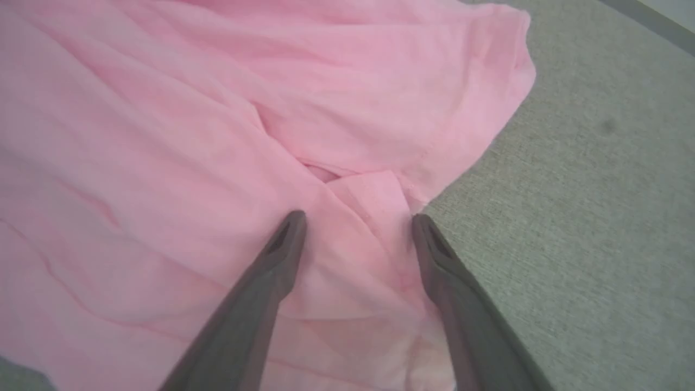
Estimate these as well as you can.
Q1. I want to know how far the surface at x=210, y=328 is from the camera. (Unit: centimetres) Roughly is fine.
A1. Around 6 cm.

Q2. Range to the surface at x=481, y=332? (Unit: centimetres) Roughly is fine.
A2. Roughly 6 cm.

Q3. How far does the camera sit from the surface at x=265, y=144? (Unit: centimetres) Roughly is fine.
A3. About 11 cm from the camera.

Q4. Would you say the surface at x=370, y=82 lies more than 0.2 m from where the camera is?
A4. no

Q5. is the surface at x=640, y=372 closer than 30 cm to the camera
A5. yes

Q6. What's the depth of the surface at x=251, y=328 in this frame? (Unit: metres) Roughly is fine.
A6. About 0.06 m from the camera.

